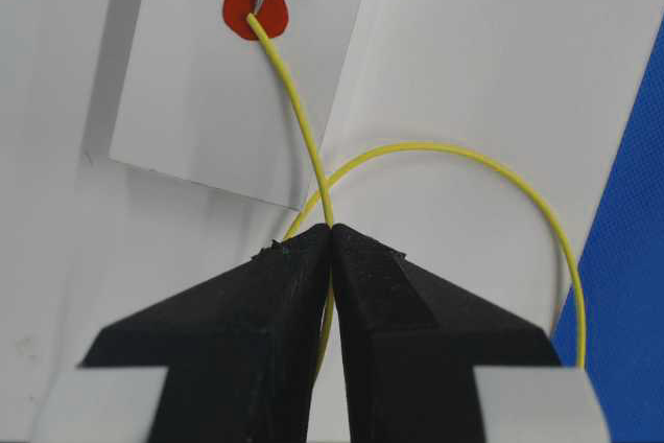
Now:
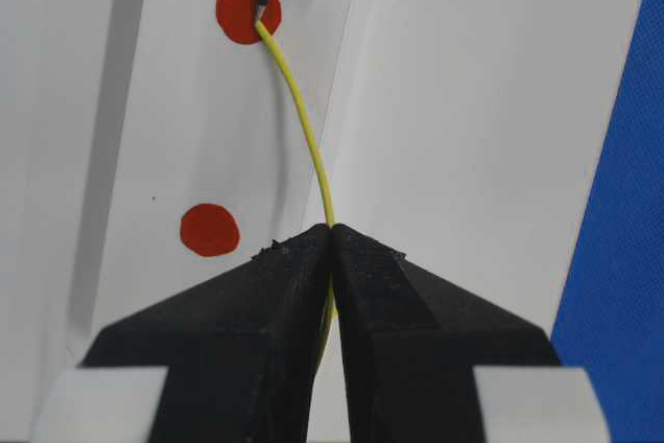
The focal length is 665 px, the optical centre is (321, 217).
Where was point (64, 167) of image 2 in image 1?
out of view
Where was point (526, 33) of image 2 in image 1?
out of view
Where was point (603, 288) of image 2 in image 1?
[659, 133]
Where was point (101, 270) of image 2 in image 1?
[133, 47]
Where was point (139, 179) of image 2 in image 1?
out of view
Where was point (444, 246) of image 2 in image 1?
[499, 65]
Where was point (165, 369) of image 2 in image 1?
on the gripper
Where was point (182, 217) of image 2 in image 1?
out of view
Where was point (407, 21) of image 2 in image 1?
out of view
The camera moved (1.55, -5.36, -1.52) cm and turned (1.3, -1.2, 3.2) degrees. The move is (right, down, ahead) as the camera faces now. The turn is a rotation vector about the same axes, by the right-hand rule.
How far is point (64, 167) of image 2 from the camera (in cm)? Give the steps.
Match in image 1: out of view, so can't triangulate
Depth ≈ 20.1 cm
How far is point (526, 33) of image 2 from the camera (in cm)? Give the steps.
Match in image 1: out of view, so can't triangulate
Depth ≈ 20.5 cm
